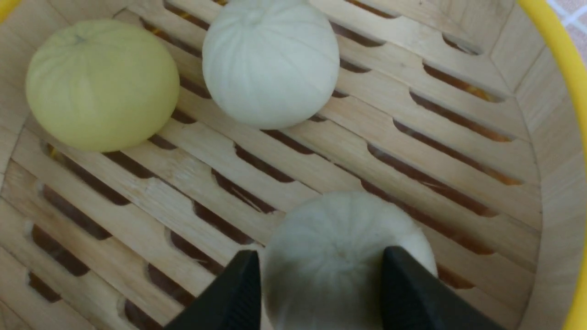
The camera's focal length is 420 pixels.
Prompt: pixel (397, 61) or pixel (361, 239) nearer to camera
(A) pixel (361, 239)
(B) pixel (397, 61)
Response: (A) pixel (361, 239)

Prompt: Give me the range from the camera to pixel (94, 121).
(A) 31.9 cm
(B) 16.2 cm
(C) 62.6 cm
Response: (B) 16.2 cm

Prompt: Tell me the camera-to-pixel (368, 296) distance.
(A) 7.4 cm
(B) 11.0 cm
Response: (B) 11.0 cm

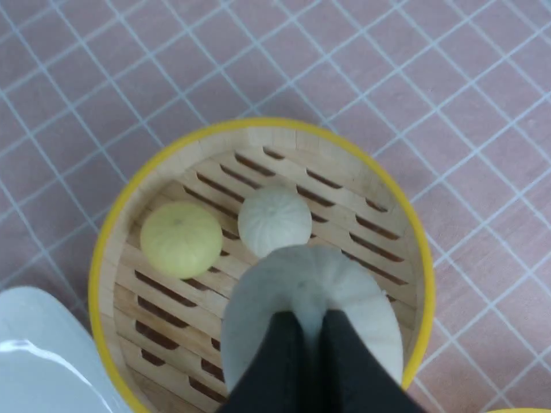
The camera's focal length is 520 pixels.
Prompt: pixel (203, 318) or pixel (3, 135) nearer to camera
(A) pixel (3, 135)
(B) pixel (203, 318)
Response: (B) pixel (203, 318)

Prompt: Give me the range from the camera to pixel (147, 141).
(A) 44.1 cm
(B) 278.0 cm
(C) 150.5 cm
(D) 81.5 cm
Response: (A) 44.1 cm

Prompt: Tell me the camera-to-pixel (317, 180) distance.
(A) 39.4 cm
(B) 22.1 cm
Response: (A) 39.4 cm

